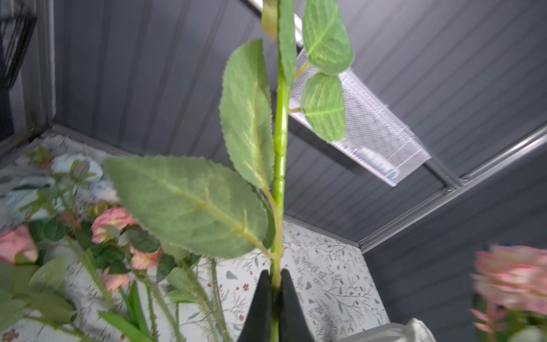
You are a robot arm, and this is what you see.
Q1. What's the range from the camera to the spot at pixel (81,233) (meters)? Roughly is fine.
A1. 0.32 meters.

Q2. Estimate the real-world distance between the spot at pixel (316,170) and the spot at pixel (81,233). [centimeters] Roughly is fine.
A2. 57 centimeters.

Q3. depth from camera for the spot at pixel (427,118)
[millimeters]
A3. 544 millimeters.

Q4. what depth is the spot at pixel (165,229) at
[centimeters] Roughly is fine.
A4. 7 centimeters.

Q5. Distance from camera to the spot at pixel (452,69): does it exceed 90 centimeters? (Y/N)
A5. N.

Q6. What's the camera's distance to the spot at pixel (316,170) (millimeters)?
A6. 637 millimeters.

